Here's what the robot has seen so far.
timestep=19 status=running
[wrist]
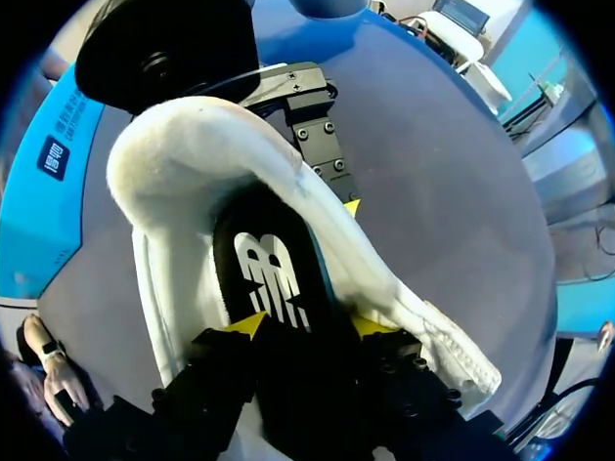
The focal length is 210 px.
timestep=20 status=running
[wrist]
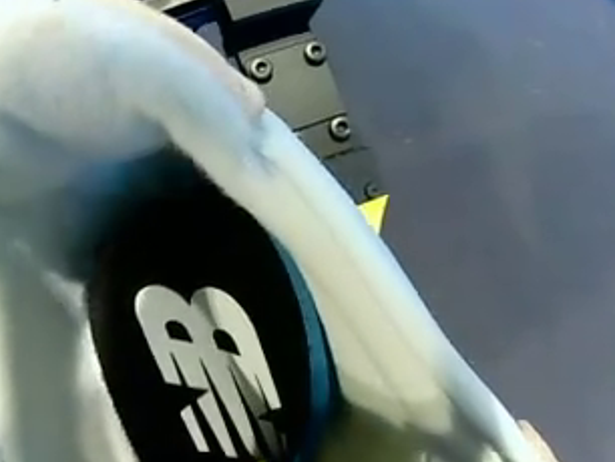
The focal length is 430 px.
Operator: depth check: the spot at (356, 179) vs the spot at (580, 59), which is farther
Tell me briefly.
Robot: The spot at (580, 59) is further away.
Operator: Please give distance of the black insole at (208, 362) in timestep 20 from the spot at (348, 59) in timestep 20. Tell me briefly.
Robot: Roughly 13.9 centimeters.
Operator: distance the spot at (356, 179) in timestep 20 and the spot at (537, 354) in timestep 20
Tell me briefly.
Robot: It's about 10.7 centimeters.
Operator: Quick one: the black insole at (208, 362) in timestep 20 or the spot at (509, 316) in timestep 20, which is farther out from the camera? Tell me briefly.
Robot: The spot at (509, 316) in timestep 20 lies farther out.
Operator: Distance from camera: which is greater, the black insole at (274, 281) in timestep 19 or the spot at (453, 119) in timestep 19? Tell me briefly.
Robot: That's the spot at (453, 119) in timestep 19.
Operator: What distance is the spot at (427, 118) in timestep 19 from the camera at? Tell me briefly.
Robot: Close to 18.0 centimeters.
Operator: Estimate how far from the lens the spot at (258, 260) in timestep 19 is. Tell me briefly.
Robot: Around 10.3 centimeters.
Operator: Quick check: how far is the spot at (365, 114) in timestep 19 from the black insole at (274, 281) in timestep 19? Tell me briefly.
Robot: That's roughly 17.3 centimeters.
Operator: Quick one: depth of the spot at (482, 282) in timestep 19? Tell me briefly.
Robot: About 14.3 centimeters.
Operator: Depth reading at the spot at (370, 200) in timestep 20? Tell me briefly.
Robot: Its depth is about 10.1 centimeters.
